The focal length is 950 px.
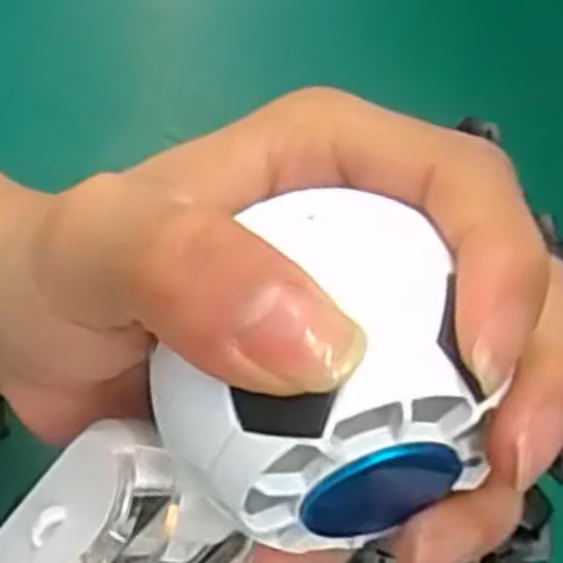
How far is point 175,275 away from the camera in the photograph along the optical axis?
133mm

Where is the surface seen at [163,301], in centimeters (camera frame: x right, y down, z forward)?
(-1.7, 0.3, 13.6)

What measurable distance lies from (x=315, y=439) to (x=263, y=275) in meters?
0.03

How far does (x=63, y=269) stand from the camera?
0.513 ft

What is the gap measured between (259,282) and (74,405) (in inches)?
3.18

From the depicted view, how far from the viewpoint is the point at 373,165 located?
0.17 meters

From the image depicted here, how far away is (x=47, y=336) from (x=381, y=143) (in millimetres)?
71

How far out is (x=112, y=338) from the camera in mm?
167

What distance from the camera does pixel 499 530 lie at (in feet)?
0.57

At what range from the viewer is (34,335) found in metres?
0.17

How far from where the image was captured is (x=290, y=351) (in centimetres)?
13.5

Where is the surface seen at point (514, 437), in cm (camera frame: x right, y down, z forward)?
(3.5, 2.4, 14.9)

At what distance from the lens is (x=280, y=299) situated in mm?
137

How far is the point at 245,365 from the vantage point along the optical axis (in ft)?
0.45

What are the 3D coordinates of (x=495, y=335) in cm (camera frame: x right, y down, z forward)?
(3.2, 0.8, 14.3)

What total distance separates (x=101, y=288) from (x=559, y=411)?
75mm
